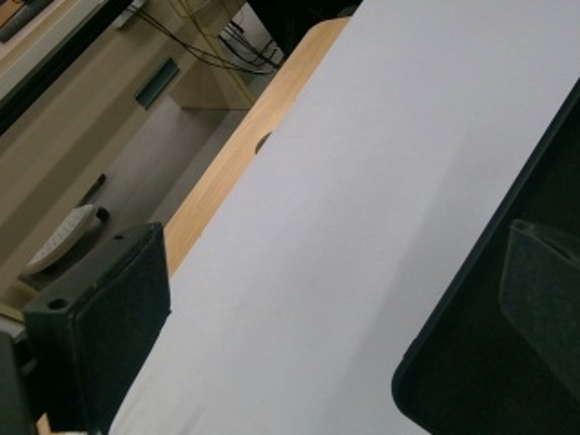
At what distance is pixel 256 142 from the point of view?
50.6cm

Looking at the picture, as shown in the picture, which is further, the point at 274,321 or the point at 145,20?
the point at 145,20

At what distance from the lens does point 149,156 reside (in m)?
1.964

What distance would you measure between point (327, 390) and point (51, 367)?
0.752 ft

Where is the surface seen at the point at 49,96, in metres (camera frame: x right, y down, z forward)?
(-0.729, -0.366, 1.185)

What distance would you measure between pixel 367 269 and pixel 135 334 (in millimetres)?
239

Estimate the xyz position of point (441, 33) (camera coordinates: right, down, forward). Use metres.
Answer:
(0.162, -0.197, 0.417)

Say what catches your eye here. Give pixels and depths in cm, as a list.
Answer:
- case [575, 171]: 15.1 cm

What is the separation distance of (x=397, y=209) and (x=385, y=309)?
0.085 m

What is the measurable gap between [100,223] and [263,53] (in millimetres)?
1106

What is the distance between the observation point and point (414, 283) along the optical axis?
0.908ft

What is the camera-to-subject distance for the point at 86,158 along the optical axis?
1313mm

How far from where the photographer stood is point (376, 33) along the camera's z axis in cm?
47.6

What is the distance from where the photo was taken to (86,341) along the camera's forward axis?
0.209 ft

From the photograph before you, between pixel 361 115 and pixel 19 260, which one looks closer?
pixel 361 115

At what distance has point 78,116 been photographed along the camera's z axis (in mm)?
1260

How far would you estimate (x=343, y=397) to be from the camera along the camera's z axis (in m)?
0.255

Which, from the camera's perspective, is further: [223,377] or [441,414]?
[223,377]
